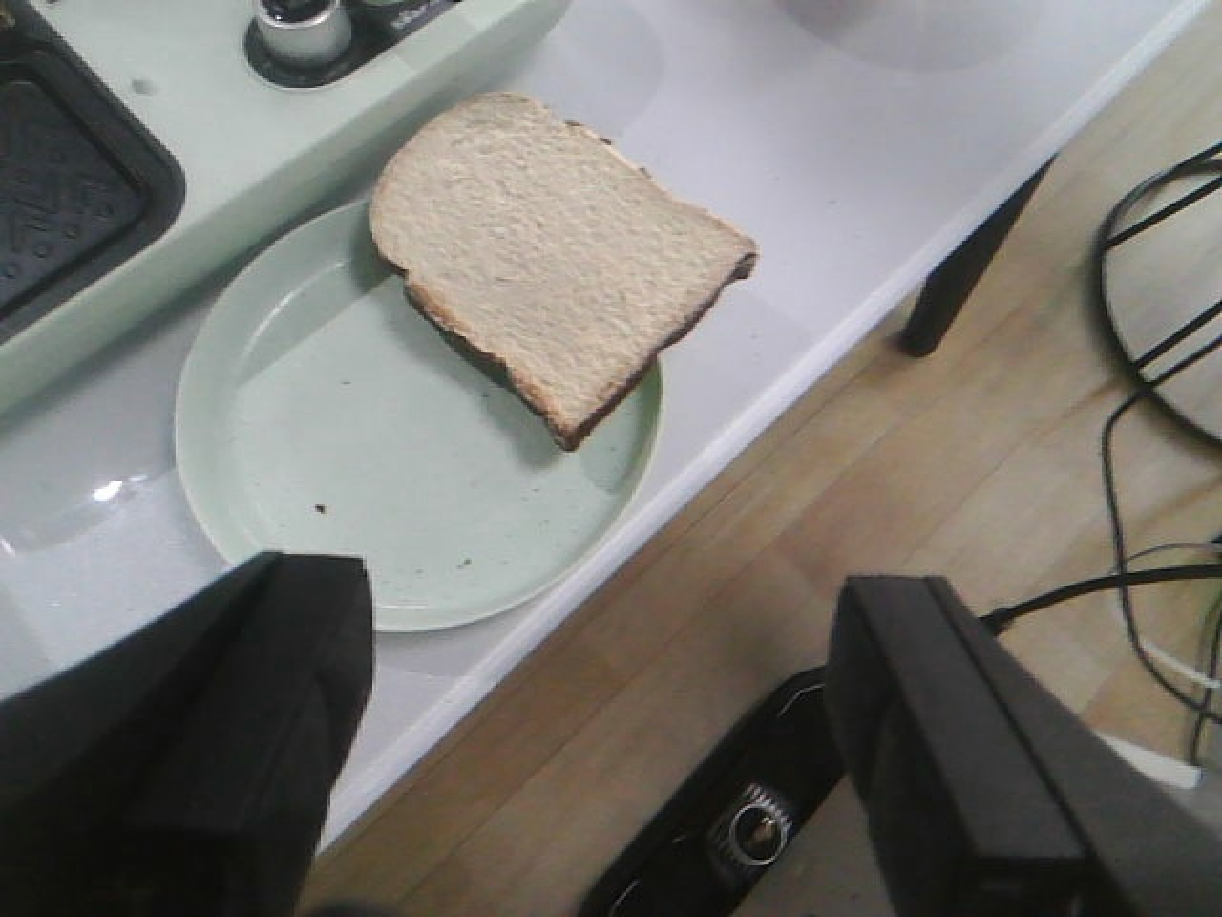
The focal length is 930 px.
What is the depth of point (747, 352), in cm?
39.6
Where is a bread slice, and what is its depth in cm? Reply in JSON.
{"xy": [531, 239], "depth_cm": 37.4}
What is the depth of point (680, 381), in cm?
39.2
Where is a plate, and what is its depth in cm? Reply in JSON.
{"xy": [337, 430], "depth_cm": 37.2}
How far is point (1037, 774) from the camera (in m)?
0.079
